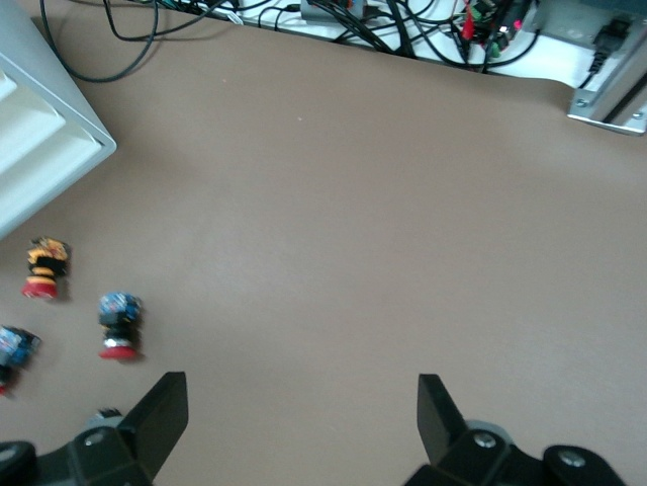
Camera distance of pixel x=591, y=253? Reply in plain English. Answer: Estimated at 42.4 cm.
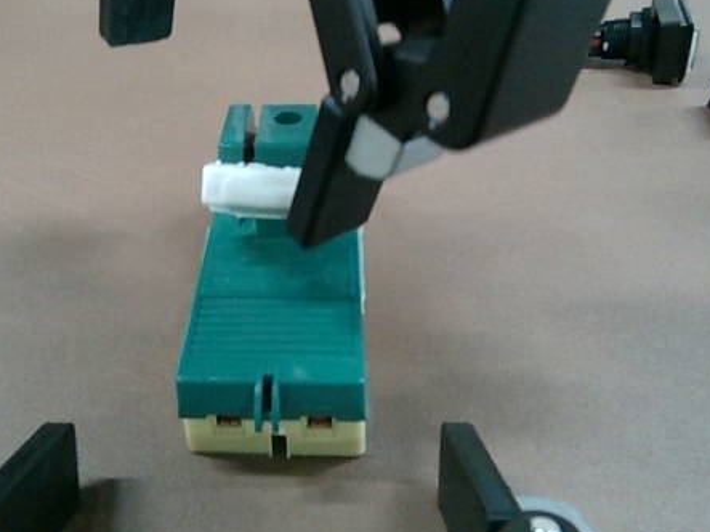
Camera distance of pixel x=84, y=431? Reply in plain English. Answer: Estimated at 15.7 cm.
